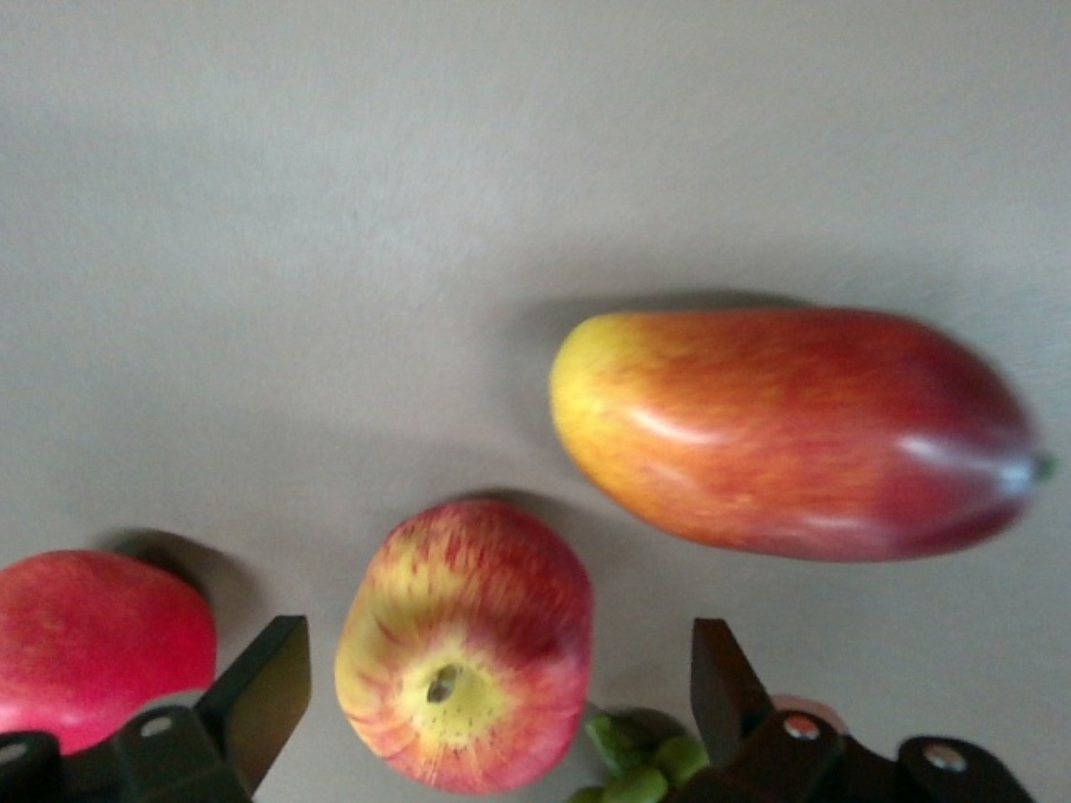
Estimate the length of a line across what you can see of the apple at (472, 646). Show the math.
True size ≈ 6.4 cm
Edge pixels: (354, 602), (588, 689)
Size in pixels = √((588 - 354)² + (689 - 602)²) = 250 px
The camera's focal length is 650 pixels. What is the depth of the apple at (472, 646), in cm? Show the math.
Distance from the camera = focal length · true size / size in pixels = 650 · 6.4 / 250 = 16.6 cm
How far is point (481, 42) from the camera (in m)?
0.182
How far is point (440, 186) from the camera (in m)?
0.192
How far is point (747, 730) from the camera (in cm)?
11.3
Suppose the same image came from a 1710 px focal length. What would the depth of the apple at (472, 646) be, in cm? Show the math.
Distance from the camera = focal length · true size / size in pixels = 1710 · 6.4 / 250 = 43.8 cm
